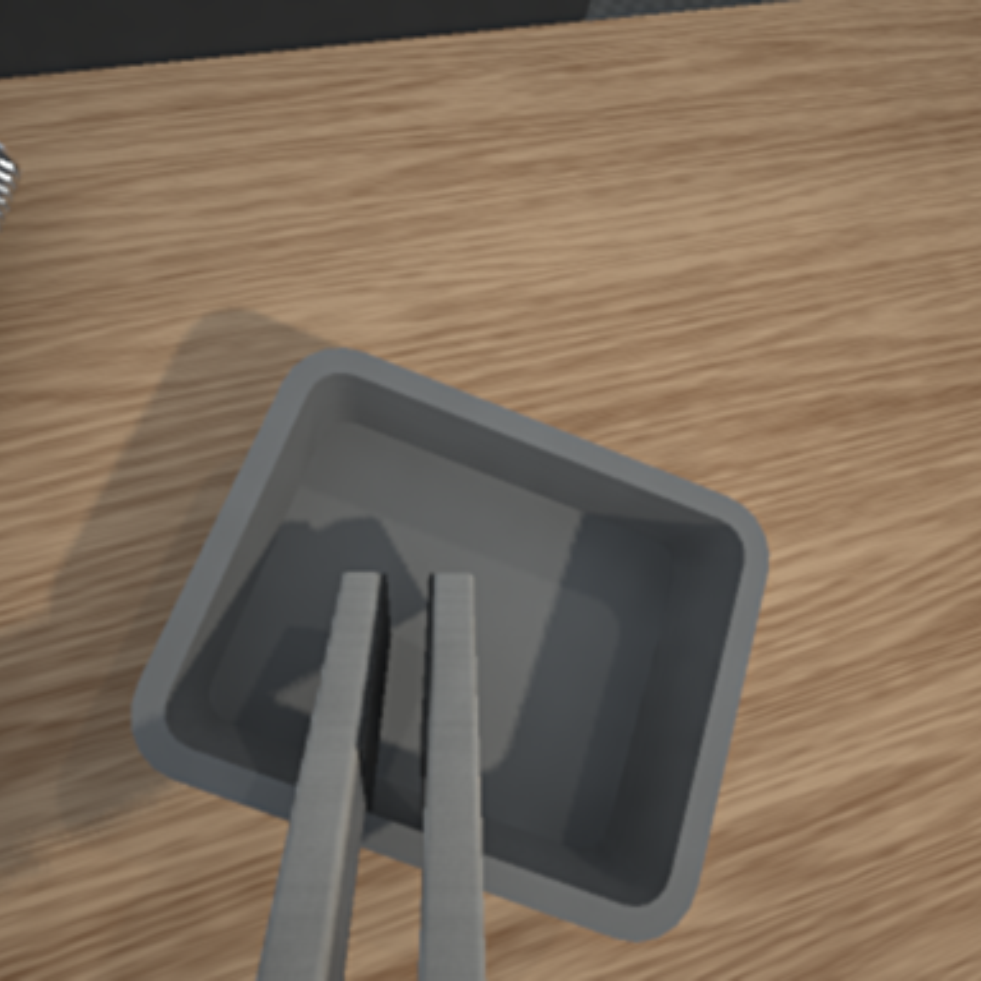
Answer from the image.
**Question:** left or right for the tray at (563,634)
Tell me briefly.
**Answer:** The answer is right.

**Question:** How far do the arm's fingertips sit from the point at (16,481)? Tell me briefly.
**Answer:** Looks like 106mm.

